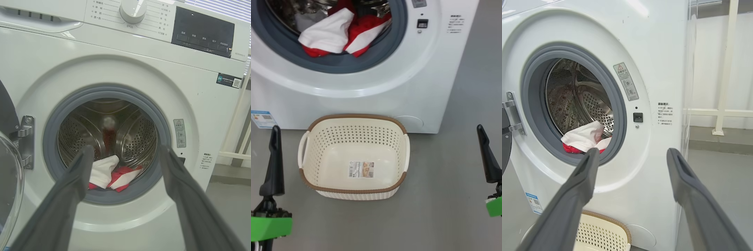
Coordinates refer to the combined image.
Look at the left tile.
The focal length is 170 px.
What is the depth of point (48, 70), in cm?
36.6
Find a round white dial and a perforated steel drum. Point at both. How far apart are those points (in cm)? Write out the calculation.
Round white dial: at (132, 11), depth ≈ 33.9 cm
Perforated steel drum: at (132, 136), depth ≈ 80.4 cm
Offset across the image ≈ 26.3 cm
Depth offset = 80.4 - 33.9 = 46.5 cm
Total distance = √(offset across the image² + depth offset²) = √(26.3² + 46.5²) = 53.4 cm
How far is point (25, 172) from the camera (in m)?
0.439
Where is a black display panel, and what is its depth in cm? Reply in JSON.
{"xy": [204, 31], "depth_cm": 38.0}
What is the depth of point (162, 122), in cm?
43.9
